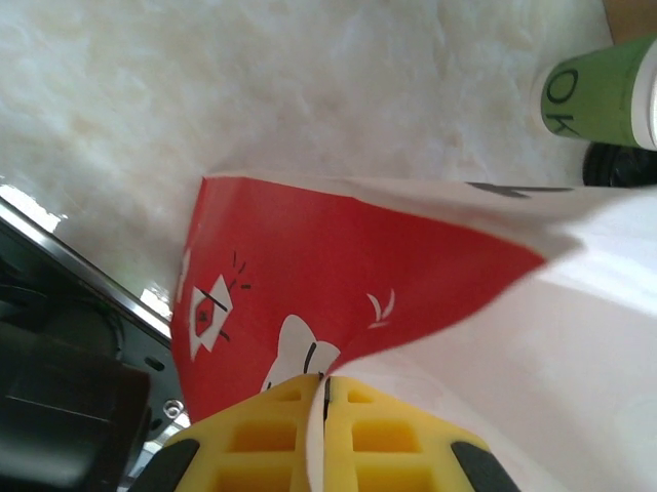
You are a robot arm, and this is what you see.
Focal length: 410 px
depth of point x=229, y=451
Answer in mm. 63 millimeters
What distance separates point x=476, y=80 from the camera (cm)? 33.1 centimeters
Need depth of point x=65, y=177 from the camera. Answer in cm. 24.5 centimeters
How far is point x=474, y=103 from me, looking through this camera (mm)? 336 millimeters
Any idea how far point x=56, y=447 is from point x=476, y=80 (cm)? 36.0 centimeters
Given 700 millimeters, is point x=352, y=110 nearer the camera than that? Yep
